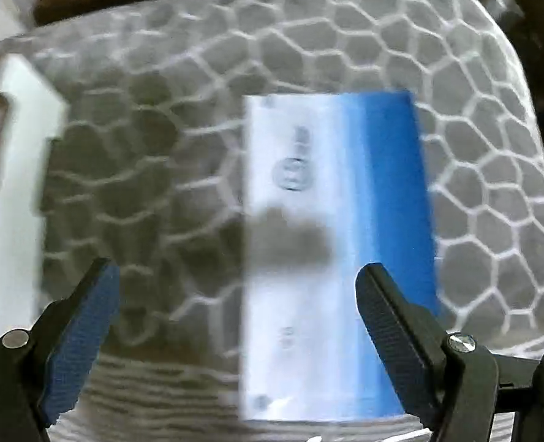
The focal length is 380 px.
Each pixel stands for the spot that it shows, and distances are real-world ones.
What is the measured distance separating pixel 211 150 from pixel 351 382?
0.142 metres

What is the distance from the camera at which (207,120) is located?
0.679ft

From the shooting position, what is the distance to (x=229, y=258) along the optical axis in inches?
7.40

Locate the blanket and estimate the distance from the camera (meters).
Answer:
(186, 123), 0.207 meters

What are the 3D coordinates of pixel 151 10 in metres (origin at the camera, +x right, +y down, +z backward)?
(-0.086, -0.149, -0.229)

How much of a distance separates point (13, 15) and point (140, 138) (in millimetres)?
474

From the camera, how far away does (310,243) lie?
0.187m

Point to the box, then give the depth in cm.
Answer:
(3, 148), 15.5 cm

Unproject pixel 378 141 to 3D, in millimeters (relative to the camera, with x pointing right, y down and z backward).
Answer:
(59, -42, -196)

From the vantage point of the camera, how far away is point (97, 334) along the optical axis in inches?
3.69

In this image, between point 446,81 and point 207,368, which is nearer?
point 207,368

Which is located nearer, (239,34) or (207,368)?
(207,368)

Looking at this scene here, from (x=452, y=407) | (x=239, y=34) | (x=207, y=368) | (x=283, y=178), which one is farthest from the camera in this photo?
(x=239, y=34)

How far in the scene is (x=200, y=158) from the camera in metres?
0.202

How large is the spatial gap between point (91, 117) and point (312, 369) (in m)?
0.195

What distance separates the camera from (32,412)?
5.3 cm

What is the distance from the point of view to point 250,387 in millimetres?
171

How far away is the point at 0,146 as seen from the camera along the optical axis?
155 mm

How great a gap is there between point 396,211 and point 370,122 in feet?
0.168
